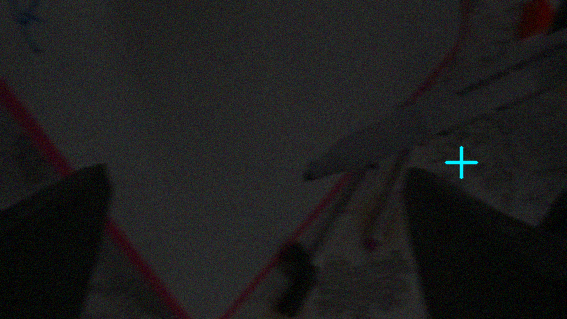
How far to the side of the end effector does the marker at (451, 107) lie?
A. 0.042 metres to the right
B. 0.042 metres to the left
A. 0.042 metres to the right

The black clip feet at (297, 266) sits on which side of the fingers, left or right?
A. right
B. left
A. right

